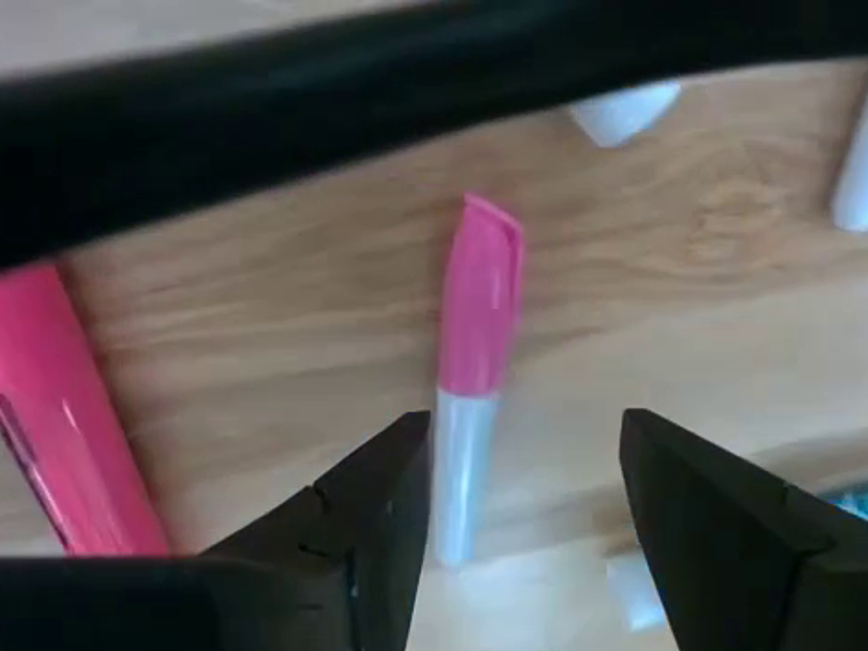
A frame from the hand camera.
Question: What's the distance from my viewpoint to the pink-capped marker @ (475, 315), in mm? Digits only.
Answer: 115

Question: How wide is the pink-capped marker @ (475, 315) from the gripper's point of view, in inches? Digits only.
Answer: 0.5

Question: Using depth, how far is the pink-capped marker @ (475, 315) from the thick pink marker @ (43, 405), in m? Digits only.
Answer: 0.078

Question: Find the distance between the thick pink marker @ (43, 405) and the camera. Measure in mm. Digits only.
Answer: 103

